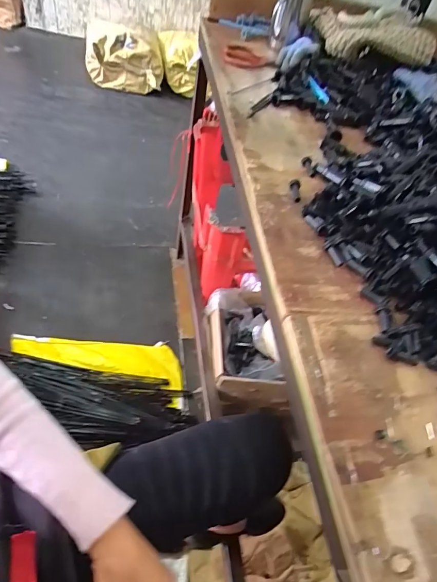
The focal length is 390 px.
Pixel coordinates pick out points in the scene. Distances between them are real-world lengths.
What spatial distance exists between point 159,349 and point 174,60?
1.597 meters

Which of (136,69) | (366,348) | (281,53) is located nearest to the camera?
(366,348)

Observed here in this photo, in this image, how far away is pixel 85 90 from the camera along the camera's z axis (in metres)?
2.198

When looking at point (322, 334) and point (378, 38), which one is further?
point (378, 38)

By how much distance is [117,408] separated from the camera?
1009mm

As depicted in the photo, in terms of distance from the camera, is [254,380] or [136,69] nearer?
[254,380]

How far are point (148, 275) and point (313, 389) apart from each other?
3.703 ft

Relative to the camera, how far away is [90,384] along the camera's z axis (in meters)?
1.090

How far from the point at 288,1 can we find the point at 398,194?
585 millimetres

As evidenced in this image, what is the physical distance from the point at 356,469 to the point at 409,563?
8.9cm

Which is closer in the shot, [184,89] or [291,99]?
[291,99]

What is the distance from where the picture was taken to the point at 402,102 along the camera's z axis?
0.862 meters

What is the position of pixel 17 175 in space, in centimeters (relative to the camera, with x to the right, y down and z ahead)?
(-77.7, -42.5, 160.8)

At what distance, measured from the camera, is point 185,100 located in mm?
2238

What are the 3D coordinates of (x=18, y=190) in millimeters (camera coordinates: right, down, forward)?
(-748, -355, 1542)

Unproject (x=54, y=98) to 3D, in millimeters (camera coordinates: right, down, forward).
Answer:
(-766, -871, 2009)

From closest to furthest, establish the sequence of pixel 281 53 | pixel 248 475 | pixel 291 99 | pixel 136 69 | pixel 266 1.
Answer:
1. pixel 248 475
2. pixel 291 99
3. pixel 281 53
4. pixel 266 1
5. pixel 136 69

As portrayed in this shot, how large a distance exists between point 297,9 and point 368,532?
1043 mm

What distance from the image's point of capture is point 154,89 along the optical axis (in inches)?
87.28

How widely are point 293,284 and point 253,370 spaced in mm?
560

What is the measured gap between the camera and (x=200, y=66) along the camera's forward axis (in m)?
1.071

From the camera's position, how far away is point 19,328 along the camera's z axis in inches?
47.18

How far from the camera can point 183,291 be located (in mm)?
1412
